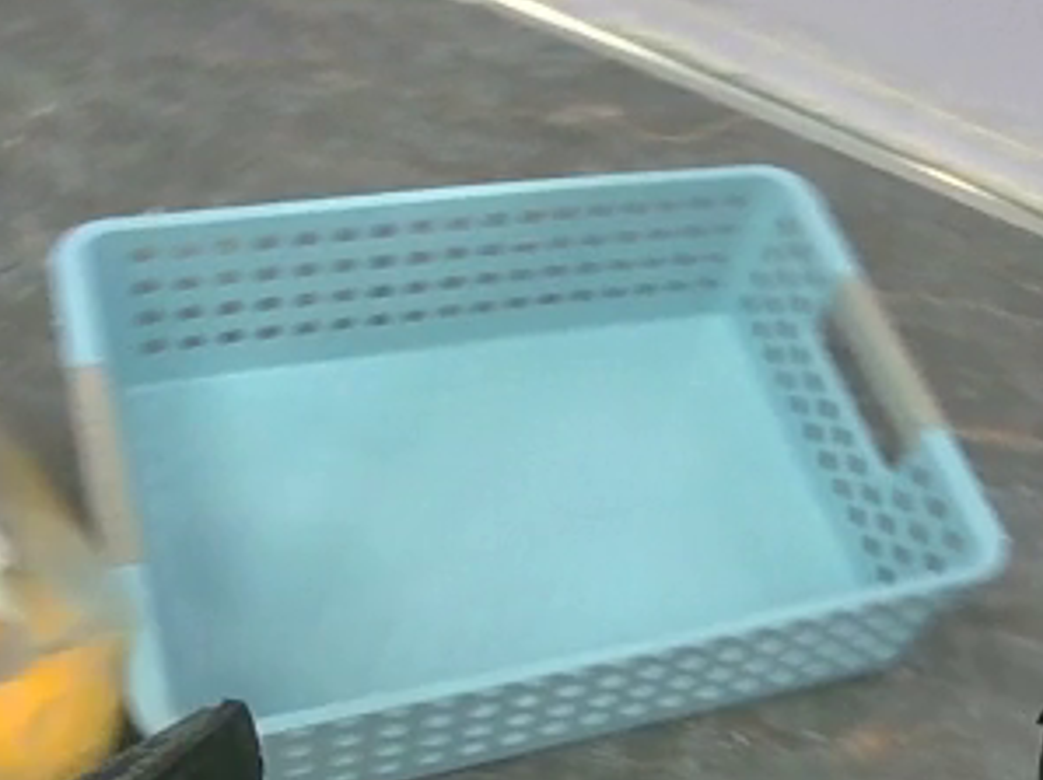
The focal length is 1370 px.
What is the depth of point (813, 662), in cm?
50.2
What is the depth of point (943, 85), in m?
0.731
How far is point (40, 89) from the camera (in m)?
0.620
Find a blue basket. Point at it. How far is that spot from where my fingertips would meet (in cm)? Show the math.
Where the fingertips would meet: at (644, 722), depth: about 14.9 cm
Blue basket: at (488, 473), depth: about 55.4 cm
Ahead = object depth - fingertip depth = 55.4 - 14.9 = 40.5 cm
Right of the fingertips: about -6.8 cm
Down from the fingertips: about -5.5 cm
Total distance = sqrt(ahead^2 + right^2 + down^2) = sqrt(40.5^2 + (-6.8)^2 + (-5.5)^2) = 41.4 cm
